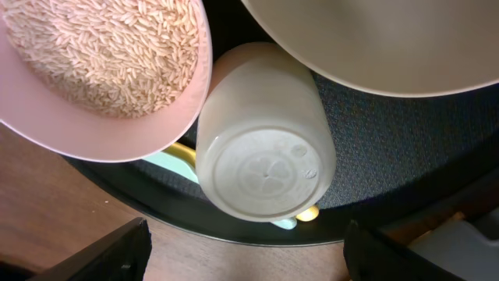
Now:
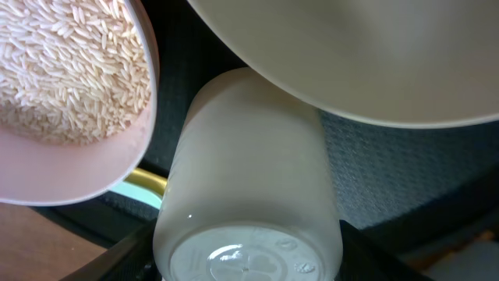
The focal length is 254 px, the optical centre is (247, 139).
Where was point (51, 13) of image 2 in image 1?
[122, 6]
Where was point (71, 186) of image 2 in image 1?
[130, 146]
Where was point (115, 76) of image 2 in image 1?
[165, 58]
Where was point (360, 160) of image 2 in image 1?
[363, 135]
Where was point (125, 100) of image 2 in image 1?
[172, 78]
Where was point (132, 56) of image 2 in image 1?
[181, 41]
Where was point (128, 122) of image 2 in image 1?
[173, 97]
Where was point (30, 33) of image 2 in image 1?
[103, 22]
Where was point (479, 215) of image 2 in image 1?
[465, 185]
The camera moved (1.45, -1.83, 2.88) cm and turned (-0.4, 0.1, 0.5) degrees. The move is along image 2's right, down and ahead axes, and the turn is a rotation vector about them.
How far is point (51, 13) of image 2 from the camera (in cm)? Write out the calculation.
Same point in image 1: (122, 6)
Lens distortion: small
Without the rotation = (122, 6) rotated by (0.4, -0.1, -0.5) degrees = (120, 5)
Disparity in x = 120 - 51 = 69 px
Pixels from centre = 120 - 247 = -127 px
Depth = (focal length * move right - pixels from centre * move ahead) / disparity = (254 * 1.45 - (-127) * 2.88) / 69 = (368.3 - (-365.76)) / 69 = 734.06 / 69 = 10.6 cm
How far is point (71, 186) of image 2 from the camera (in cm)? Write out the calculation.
Same point in image 1: (130, 146)
Lens distortion: small
Without the rotation = (130, 146) rotated by (0.4, -0.1, -0.5) degrees = (130, 145)
Disparity in x = 130 - 71 = 59 px
Pixels from centre = 130 - 247 = -117 px
Depth = (focal length * move right - pixels from centre * move ahead) / disparity = (254 * 1.45 - (-117) * 2.88) / 59 = (368.3 - (-336.96)) / 59 = 705.26 / 59 = 12.0 cm
